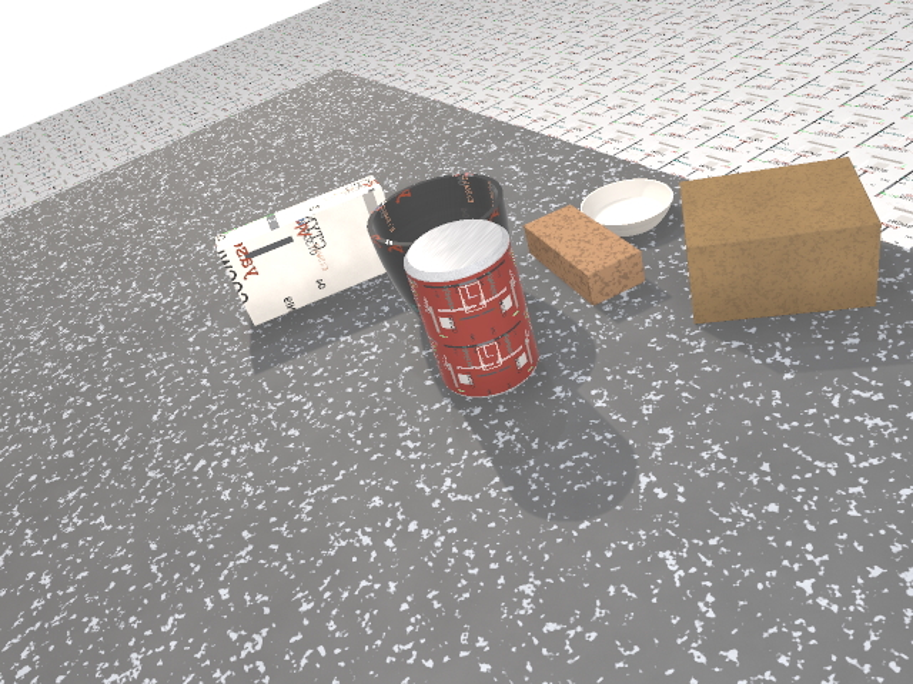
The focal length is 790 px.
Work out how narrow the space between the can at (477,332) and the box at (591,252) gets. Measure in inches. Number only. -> 2.5
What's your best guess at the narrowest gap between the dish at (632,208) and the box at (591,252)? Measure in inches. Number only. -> 0.2
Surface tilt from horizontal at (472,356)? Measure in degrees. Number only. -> 90
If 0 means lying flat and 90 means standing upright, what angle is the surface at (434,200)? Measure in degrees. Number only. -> 86
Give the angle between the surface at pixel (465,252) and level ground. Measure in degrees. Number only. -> 0
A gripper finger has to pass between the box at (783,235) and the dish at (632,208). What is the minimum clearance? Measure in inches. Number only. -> 1.7
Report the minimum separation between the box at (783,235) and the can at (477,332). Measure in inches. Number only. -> 4.5
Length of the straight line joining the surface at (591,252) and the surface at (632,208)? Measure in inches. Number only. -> 4.6
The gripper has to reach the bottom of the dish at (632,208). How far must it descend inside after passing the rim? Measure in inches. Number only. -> 0.6
